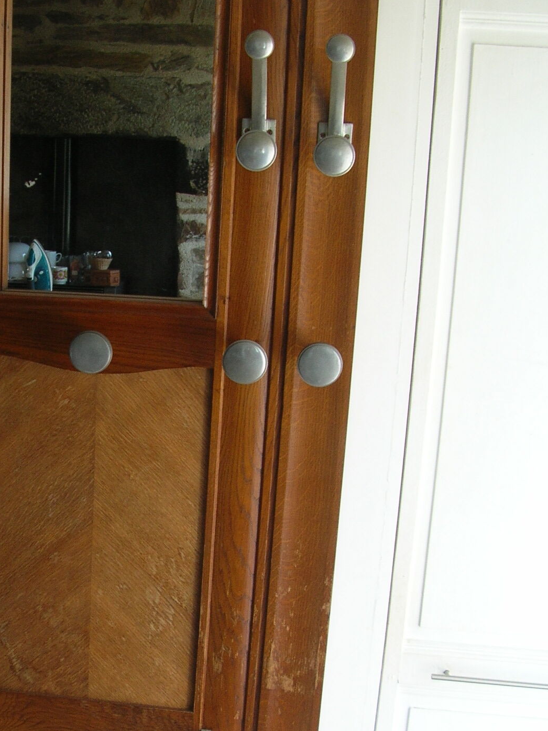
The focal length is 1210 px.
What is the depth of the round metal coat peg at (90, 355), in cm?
200.5
